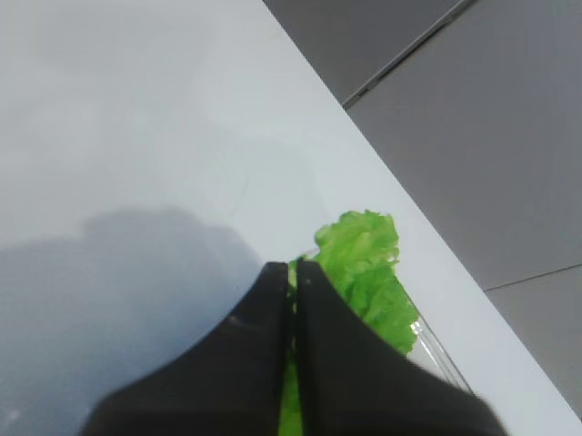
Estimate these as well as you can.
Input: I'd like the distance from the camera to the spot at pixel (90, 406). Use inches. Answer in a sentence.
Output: The spot at pixel (90, 406) is at a depth of 7in.
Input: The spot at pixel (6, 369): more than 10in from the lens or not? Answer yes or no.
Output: No.
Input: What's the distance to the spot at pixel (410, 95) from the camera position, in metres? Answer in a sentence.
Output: From where the picture was taken, the spot at pixel (410, 95) is about 0.62m away.
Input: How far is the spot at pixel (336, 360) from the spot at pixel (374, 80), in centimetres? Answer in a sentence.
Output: In the real scene, the spot at pixel (336, 360) and the spot at pixel (374, 80) are separated by 61cm, point to point.
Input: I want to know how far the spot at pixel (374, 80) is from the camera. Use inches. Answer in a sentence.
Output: The range from the camera to the spot at pixel (374, 80) is 25in.
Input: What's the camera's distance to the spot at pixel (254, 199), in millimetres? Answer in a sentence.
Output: The spot at pixel (254, 199) appears at a camera distance of 260mm.
